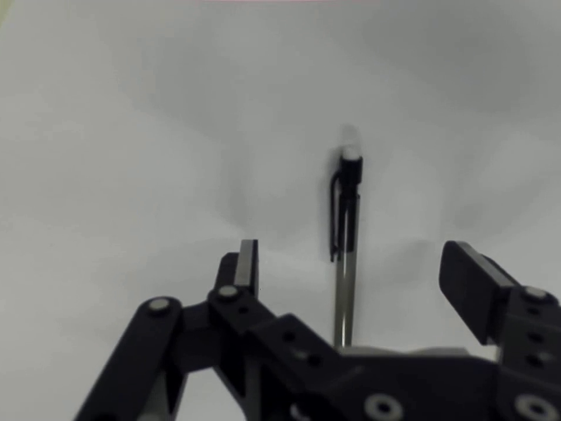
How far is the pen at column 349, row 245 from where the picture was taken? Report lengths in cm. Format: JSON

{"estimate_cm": 16.5}

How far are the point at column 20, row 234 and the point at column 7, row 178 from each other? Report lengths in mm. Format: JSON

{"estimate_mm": 25}

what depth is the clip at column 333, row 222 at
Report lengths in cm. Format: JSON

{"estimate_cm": 16.3}

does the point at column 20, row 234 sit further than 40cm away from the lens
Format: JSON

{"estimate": false}

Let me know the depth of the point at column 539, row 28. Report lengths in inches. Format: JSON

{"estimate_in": 5.3}

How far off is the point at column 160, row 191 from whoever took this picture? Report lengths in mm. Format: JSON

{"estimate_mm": 159}

